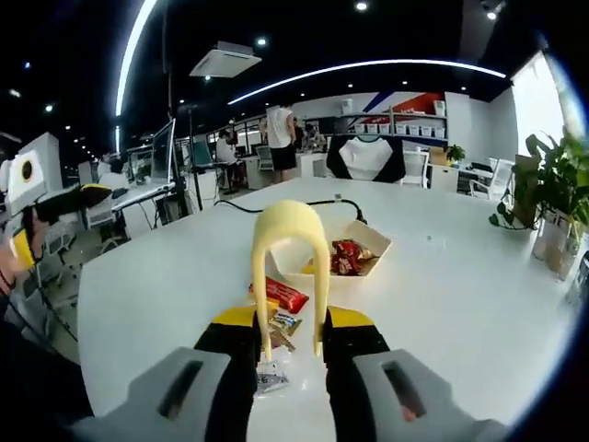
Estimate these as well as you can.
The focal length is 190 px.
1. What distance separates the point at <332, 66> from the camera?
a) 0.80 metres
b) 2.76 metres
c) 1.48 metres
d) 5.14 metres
b
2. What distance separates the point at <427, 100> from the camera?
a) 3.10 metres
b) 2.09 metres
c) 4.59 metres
a
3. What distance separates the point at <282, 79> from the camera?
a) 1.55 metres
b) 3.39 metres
b
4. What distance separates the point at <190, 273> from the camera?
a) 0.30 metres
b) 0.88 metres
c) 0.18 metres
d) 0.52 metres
a
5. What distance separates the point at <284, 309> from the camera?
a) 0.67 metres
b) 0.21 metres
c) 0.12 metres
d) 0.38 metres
b
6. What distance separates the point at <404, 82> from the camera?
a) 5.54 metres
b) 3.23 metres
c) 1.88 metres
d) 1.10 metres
b
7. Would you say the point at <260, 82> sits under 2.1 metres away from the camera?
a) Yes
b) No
b
